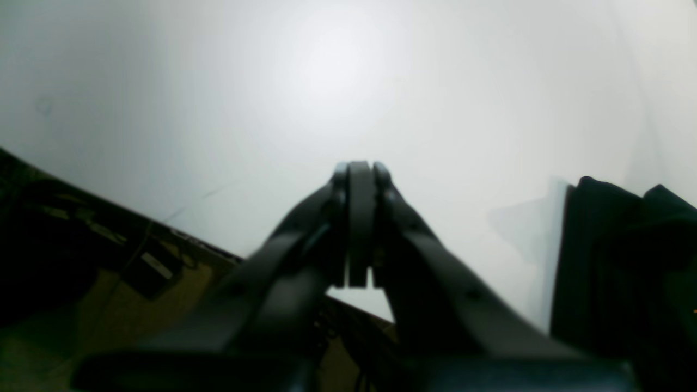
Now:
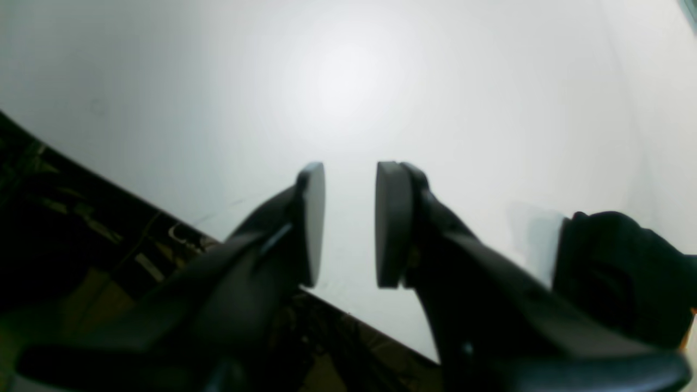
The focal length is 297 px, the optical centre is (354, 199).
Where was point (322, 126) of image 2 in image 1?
[294, 104]
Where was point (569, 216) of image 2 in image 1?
[574, 183]
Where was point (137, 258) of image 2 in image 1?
[143, 257]
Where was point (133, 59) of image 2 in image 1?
[80, 47]
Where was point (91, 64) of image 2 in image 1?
[35, 57]
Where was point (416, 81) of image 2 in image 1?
[396, 47]
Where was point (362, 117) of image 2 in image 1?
[339, 91]
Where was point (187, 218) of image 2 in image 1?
[158, 213]
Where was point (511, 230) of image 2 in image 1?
[509, 200]
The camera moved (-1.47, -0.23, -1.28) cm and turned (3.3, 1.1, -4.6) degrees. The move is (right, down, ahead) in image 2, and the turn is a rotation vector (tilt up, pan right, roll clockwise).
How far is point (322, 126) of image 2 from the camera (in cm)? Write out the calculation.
Match in image 1: (294, 104)
Lens distortion: small
Without the rotation = (294, 104) rotated by (-3.3, -1.1, 4.6) degrees = (296, 118)
Shift in x = 296 - 322 = -26 px
Pixels from centre = 296 - 354 = -58 px
Depth = (focal length × move right - pixels from centre × move ahead) / shift = (297 × (-1.47) - (-58) × (-1.28)) / (-26) = (-436.59 - 74.24) / (-26) = -510.83 / (-26) = 19.6 cm
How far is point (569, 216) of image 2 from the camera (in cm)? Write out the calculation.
Match in image 1: (574, 183)
Lens distortion: small
Without the rotation = (574, 183) rotated by (-3.3, -1.1, 4.6) degrees = (565, 217)
Shift in x = 565 - 569 = -4 px, too small to triangulate
Depth by eye ≈ 28.7 cm
